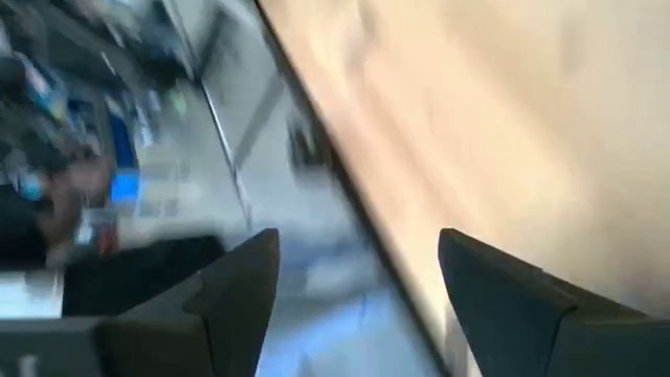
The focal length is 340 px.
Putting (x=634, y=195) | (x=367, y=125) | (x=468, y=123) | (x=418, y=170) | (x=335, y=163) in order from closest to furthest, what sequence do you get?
(x=634, y=195) → (x=468, y=123) → (x=418, y=170) → (x=367, y=125) → (x=335, y=163)

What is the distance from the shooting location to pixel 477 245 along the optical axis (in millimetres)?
91

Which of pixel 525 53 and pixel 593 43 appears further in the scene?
pixel 525 53

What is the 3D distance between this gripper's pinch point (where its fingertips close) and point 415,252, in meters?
0.262

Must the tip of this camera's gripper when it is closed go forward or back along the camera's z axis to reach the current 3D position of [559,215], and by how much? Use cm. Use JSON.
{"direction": "forward", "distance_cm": 13.7}

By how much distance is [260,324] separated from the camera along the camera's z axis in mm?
84

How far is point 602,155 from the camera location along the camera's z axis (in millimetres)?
225

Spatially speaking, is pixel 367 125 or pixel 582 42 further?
pixel 367 125

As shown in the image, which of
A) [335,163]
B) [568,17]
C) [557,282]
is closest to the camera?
[557,282]

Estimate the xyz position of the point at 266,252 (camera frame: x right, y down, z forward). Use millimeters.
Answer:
(-17, 17, 87)

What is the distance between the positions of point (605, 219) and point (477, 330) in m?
0.202

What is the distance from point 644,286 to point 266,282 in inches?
9.80

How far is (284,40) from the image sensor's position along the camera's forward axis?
52.9cm

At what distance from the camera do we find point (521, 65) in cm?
26.3

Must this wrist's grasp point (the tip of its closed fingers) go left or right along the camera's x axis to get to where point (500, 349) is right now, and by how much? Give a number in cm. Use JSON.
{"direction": "right", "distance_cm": 2.8}

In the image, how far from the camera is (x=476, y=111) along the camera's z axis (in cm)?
29.4

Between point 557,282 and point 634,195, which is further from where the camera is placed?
point 634,195

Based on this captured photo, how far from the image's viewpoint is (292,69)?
20.23 inches

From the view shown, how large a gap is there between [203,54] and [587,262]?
2.607 feet

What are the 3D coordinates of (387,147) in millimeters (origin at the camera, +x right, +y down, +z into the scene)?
(61, -44, 377)

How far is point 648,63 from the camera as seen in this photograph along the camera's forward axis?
206 mm

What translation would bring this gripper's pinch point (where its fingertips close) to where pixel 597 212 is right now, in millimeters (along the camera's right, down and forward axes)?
(170, -1, 119)

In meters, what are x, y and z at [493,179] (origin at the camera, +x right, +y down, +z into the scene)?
(0.136, -0.006, 0.284)

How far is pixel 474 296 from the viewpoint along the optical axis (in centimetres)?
8.7

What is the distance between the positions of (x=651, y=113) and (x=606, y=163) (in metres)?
0.037

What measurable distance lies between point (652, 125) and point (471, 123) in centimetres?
12.0

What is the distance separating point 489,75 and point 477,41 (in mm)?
33
